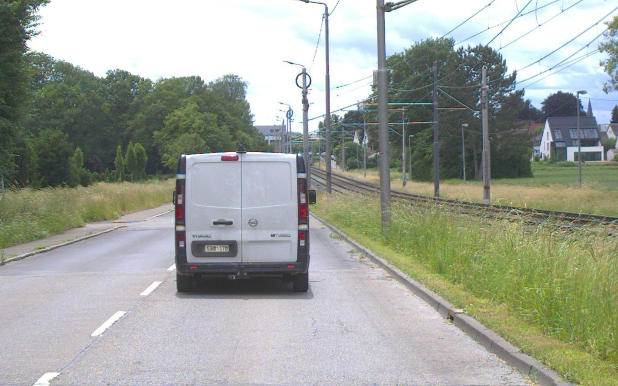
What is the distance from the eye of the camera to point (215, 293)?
21451 millimetres

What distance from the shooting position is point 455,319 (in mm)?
17932

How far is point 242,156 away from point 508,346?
7.49 m

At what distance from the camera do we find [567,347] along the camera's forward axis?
44.0 ft

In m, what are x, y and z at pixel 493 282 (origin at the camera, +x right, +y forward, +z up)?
(2.30, 20.02, -1.11)

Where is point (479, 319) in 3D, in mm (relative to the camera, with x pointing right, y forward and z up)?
(1772, 16669, -1301)

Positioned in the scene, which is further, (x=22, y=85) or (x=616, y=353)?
(x=22, y=85)

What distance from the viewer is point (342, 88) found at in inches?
2682

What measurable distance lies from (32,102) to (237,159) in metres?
32.8

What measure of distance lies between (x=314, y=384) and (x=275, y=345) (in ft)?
8.71

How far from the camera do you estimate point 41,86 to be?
5485cm

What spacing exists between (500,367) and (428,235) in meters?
14.4

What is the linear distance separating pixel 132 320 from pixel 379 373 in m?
5.01

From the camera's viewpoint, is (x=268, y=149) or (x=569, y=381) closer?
(x=569, y=381)

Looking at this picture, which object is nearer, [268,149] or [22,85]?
[268,149]

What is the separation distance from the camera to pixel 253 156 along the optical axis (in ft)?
69.1

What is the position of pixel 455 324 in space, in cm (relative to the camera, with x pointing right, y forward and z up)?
(158, 1731, -141)

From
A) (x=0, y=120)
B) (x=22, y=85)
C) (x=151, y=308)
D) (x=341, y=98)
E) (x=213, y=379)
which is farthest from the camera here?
(x=341, y=98)

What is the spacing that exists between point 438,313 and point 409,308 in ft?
1.73

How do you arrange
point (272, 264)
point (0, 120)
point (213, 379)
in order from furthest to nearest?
point (0, 120)
point (272, 264)
point (213, 379)

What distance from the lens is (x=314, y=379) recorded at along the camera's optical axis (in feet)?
40.6

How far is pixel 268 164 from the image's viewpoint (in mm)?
21062

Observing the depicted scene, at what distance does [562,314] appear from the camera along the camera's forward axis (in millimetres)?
15175
